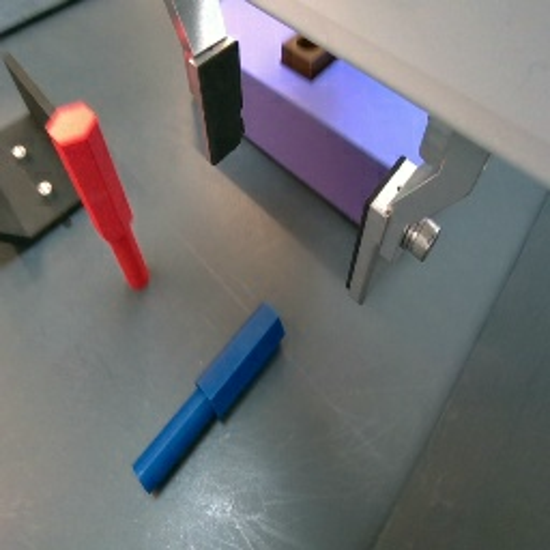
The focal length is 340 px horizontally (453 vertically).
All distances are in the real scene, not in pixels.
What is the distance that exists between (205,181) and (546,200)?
0.272 m

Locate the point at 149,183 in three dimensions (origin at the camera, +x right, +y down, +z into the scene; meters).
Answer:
(-0.101, -0.058, 0.284)

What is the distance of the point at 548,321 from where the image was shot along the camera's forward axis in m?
0.184

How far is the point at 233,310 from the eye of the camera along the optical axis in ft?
0.748

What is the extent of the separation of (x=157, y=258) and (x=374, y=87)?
0.616 feet

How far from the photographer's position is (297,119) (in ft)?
0.808

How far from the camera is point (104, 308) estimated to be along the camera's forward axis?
0.230m

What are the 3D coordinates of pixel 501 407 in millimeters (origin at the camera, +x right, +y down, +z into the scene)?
(117, 50, 168)

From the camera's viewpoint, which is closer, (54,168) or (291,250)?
(291,250)

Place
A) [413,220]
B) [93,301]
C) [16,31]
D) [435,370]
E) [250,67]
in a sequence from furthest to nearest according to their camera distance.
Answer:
[16,31]
[250,67]
[93,301]
[435,370]
[413,220]

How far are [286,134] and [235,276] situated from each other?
94mm

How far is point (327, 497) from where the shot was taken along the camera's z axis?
177mm

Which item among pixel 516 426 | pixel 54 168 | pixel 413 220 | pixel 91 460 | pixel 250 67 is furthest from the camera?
pixel 54 168

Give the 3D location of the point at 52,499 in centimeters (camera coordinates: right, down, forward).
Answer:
(-11.6, 9.1, 17.8)

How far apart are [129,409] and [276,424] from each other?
8.7 cm

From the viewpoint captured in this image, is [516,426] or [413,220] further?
[516,426]

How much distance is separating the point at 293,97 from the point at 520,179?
20.1 cm

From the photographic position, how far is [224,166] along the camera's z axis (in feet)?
0.956

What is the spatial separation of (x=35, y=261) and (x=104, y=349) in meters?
0.087

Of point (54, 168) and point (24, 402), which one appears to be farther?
point (54, 168)

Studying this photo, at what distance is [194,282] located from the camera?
239 mm

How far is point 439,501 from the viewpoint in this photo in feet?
0.508

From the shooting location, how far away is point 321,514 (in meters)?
0.173
